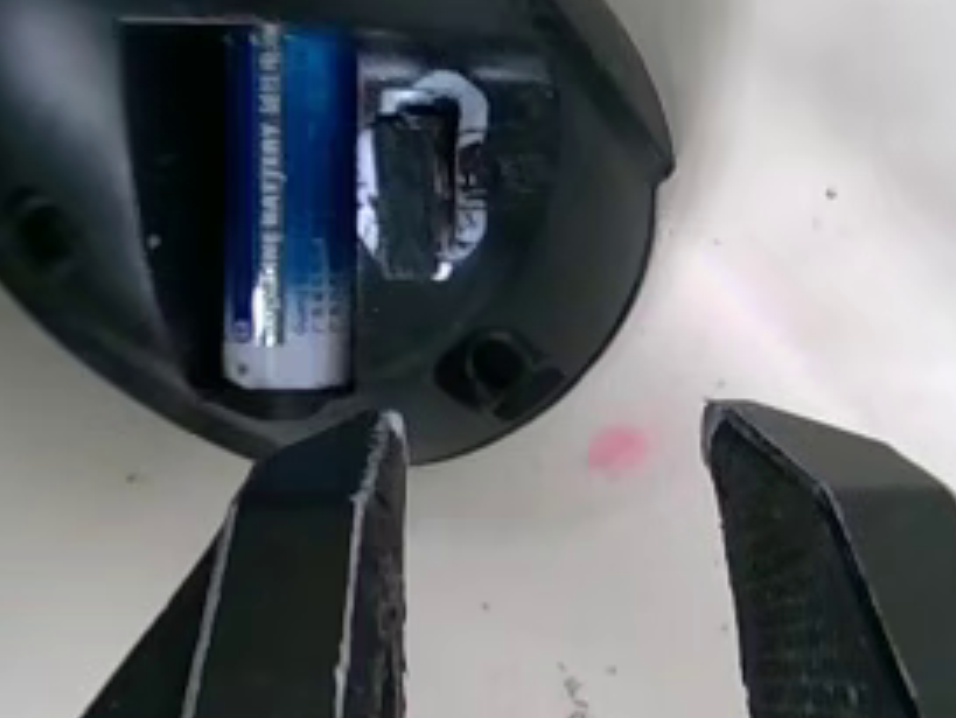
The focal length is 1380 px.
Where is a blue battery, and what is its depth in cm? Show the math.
Pixel: (292, 201)
Endpoints: (286, 391), (294, 30)
Span in the image = √((294 − 286)² + (391 − 30)²) = 361 px
Physical span ≈ 3.2 cm
Depth = focal length × physical span / span in the image = 1380 × 3.2 / 361 = 12.2 cm
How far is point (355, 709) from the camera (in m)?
0.068
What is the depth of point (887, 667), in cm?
6.6
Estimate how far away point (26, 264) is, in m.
0.133
